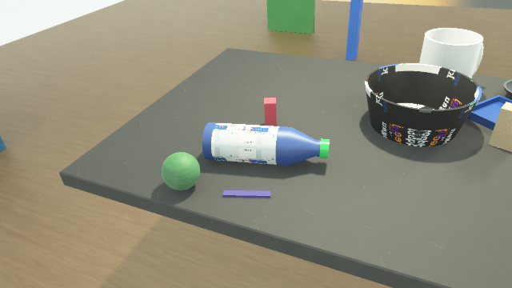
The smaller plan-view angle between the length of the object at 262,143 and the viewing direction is 77°.
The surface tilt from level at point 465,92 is 77°.
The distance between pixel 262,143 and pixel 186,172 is 0.121 meters.
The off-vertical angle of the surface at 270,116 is 0°.
